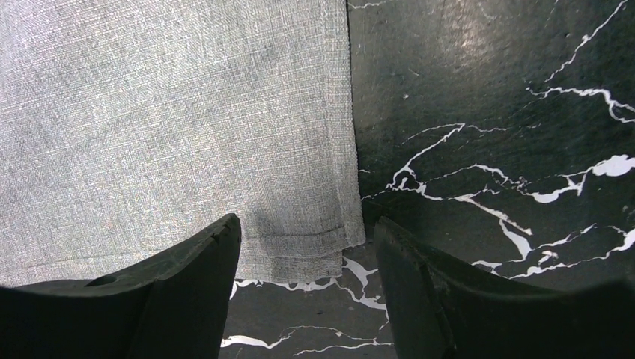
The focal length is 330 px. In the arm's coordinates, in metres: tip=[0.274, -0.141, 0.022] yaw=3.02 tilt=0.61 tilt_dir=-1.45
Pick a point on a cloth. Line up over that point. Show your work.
Cloth: at (177, 117)
Spot straight below the gripper: (309, 213)
Offset right in the picture ≈ -0.065 m
Offset up in the picture ≈ 0.045 m
Picture right, in the arm's axes = (cos(yaw), sin(yaw)) = (cos(3.02), sin(3.02)) = (-0.993, 0.121)
Picture up, in the arm's axes = (-sin(yaw), cos(yaw)) = (-0.121, -0.993)
Move = offset right × picture right + offset up × picture up = -0.065 × (-0.993, 0.121) + 0.045 × (-0.121, -0.993) = (0.059, -0.053) m
Goal = tip + move = (0.274, -0.141) + (0.059, -0.053) = (0.333, -0.194) m
Distance to move = √(0.059² + (-0.053)²) = 0.079 m
Already lined up (within 0.02 m)? 0.079 ≥ 0.02, so no
